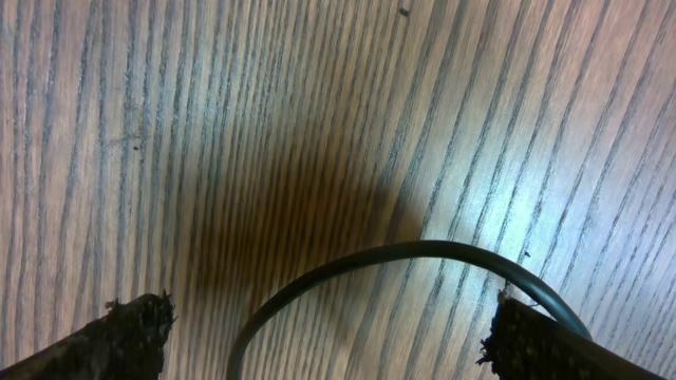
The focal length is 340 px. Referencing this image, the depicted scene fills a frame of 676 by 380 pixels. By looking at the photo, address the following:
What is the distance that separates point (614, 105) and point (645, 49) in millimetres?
19

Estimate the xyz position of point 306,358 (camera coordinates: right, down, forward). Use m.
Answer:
(-0.011, 0.065, 0.131)

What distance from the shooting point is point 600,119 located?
114 millimetres

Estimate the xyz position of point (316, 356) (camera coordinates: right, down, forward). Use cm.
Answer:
(-0.7, 6.4, 13.1)

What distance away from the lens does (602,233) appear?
0.408 feet

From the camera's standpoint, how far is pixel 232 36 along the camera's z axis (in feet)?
0.337

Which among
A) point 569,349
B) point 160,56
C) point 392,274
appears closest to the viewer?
point 569,349

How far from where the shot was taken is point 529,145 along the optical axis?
0.115 metres

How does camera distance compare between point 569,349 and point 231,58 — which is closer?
point 569,349

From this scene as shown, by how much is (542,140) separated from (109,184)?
14.5cm

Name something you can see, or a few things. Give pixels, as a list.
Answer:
- cables (424, 250)

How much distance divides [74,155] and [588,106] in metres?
0.169

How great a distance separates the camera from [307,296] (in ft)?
0.408

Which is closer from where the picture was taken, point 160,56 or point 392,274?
point 160,56

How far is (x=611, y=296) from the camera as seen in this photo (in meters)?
0.131

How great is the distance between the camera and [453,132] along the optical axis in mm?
113

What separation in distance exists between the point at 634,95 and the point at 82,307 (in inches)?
8.01

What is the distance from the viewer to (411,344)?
5.19 inches
